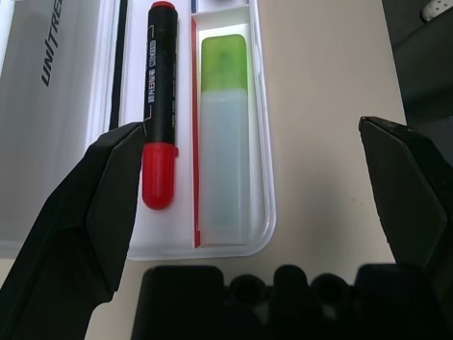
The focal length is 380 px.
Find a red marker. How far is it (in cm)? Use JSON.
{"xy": [160, 89], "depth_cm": 21.5}
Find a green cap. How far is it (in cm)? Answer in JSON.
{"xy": [224, 52], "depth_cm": 22.3}
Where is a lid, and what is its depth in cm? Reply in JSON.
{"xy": [40, 105], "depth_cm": 15.5}
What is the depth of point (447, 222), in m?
0.08
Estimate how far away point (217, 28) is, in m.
0.24
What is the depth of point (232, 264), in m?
0.18
